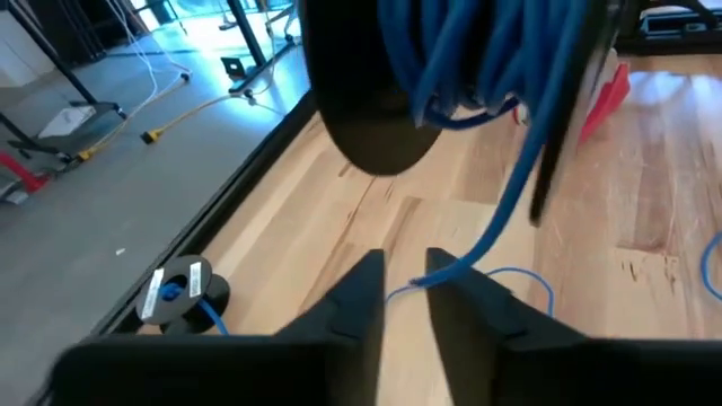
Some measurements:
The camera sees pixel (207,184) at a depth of 190.7 cm.
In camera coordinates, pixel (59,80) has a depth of 346.0 cm.
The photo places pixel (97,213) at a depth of 195.1 cm.
